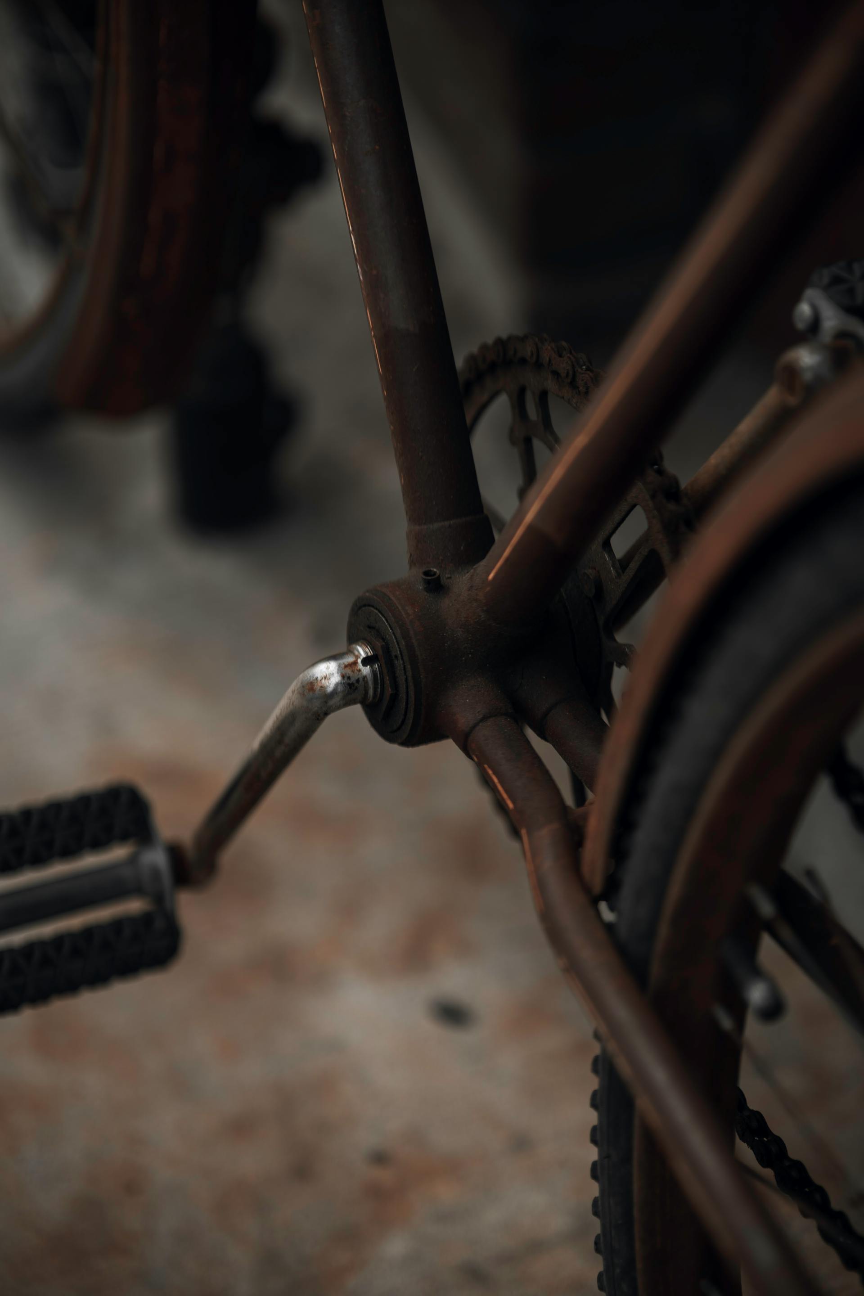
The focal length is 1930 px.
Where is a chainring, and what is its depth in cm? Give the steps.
Position in the image: (650, 492)
Edges: (516, 337), (630, 659)
Apparent size = sqrt((630 - 516)^2 + (659 - 337)^2) = 342 px
True size ≈ 13.0 cm
Depth = focal length * true size / apparent size = 1930 * 13.0 / 342 = 73.4 cm
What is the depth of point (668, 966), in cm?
61.9
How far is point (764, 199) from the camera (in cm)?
57.8
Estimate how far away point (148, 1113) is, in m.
1.015
